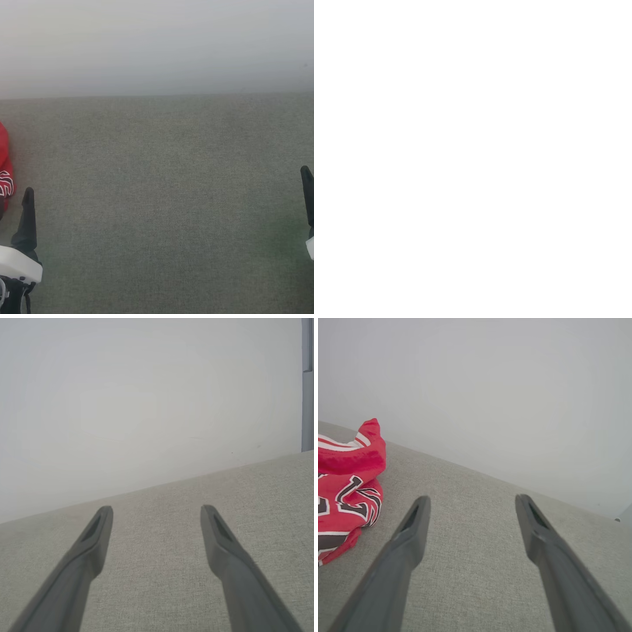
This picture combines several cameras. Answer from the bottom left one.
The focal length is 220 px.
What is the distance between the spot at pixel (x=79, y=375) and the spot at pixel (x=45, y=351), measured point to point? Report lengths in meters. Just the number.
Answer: 0.085
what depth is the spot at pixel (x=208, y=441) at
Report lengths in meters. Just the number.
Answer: 0.553
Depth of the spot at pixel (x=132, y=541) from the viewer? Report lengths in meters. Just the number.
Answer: 0.315
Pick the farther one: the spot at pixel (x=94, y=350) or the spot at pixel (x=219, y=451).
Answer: spot at pixel (x=219, y=451)
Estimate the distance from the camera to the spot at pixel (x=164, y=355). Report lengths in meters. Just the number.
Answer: 0.463
